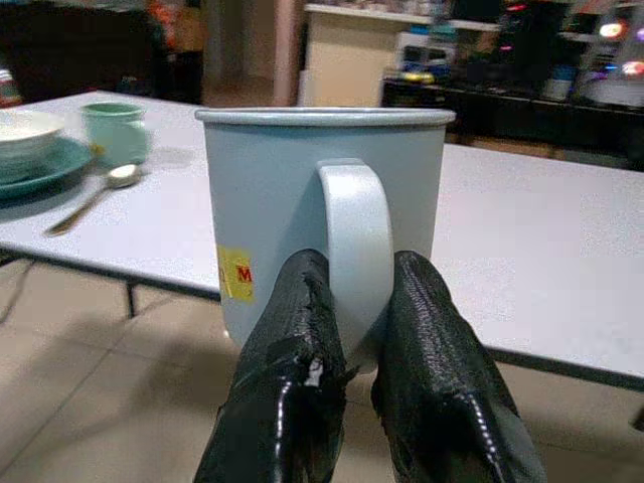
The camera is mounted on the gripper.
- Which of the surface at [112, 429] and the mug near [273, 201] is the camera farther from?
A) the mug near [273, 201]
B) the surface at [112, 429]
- B
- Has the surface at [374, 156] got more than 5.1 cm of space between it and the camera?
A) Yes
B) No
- A
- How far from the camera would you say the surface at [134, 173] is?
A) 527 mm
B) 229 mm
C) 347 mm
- A
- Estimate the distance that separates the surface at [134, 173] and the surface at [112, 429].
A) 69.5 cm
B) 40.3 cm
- A
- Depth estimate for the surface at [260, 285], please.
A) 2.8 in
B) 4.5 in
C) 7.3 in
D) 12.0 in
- B
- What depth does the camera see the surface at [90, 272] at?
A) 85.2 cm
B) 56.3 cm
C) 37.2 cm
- C
